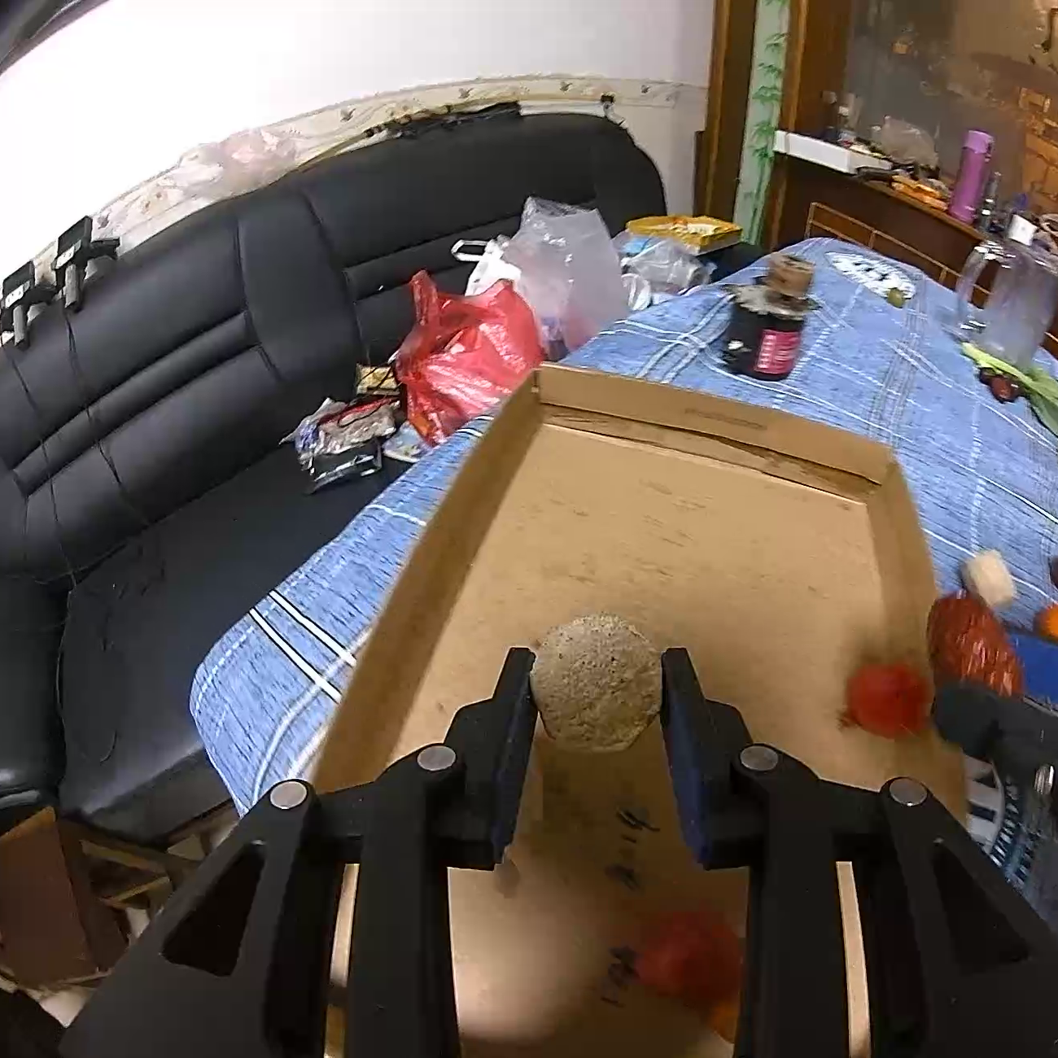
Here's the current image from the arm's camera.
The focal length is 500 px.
> Sweeping your eyes across the image from right to left, which do you reach first, the rough tan ball-shaped fruit @ (x=595, y=692) or the red tomato @ (x=886, y=698)?
The red tomato
> Comparing closeness to the camera, which of these claims is a mistake: the red tomato @ (x=886, y=698) is nearer or the rough tan ball-shaped fruit @ (x=595, y=692) is nearer?
The red tomato is nearer
> Using clock directions with 12 straight ahead, is the red tomato @ (x=886, y=698) nearer 9 o'clock or 3 o'clock for someone in front of the camera facing it?
9 o'clock
> Applying a synthetic depth-of-field filter focused right near the lens, which would lose more detail, the red tomato @ (x=886, y=698) or the rough tan ball-shaped fruit @ (x=595, y=692)?
The red tomato
